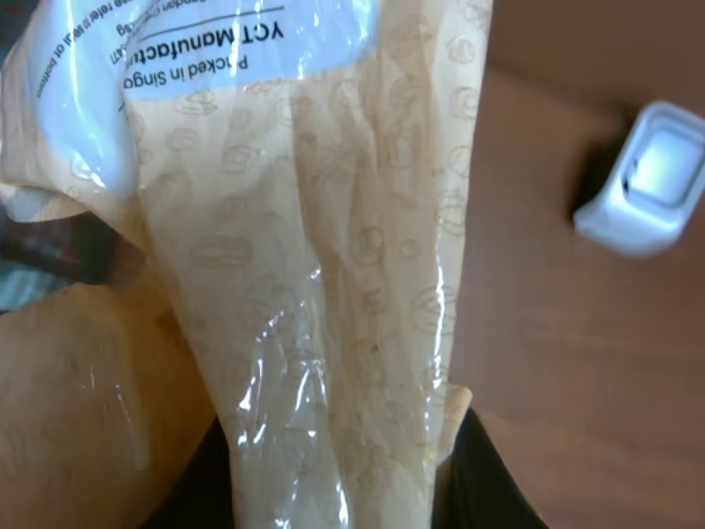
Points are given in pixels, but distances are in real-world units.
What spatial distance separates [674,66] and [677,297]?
256mm

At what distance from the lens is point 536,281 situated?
522mm

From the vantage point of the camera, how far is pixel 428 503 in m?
0.062

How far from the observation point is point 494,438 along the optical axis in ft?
1.589

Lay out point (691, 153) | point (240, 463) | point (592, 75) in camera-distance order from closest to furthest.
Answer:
1. point (240, 463)
2. point (691, 153)
3. point (592, 75)

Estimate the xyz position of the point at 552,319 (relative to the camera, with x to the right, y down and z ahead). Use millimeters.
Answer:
(215, 59, 518)

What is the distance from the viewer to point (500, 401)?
19.34 inches

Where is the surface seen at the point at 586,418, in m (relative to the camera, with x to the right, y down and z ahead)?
(0.247, 0.162, 0.505)

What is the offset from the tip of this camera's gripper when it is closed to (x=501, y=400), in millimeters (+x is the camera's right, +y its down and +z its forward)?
(156, 105, 397)

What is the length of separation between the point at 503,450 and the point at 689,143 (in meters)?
0.358

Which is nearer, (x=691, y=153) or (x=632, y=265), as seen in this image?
(x=691, y=153)

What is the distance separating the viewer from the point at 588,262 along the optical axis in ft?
1.764

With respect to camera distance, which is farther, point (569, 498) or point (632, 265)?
point (632, 265)

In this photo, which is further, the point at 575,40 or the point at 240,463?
the point at 575,40

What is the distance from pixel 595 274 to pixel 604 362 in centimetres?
9.7

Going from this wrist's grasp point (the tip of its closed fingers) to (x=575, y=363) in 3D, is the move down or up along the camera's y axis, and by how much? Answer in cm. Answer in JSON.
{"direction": "down", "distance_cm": 7.2}

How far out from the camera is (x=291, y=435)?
0.065 m

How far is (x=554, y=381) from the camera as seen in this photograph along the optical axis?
0.506 metres

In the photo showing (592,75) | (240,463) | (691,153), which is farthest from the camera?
(592,75)

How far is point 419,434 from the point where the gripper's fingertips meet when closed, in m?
0.034

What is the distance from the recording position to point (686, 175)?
48.2 cm

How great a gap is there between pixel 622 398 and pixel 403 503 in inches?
21.55

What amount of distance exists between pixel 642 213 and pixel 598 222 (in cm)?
4.0

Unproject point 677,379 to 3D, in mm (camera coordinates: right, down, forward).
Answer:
(360, 128, 533)

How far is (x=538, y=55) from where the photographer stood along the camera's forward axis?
524 mm

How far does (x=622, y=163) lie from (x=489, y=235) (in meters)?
0.145

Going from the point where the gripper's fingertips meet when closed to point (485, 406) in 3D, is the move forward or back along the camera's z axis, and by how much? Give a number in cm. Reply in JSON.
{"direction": "forward", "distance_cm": 39.3}
